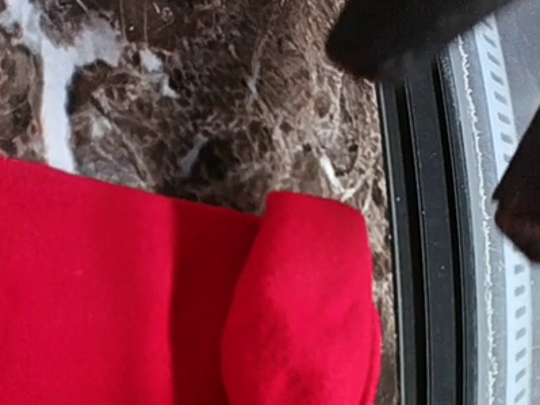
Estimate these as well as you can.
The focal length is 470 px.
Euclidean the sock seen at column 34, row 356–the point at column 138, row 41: 6 cm
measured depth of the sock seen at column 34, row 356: 7 cm
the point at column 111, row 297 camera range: 8 cm
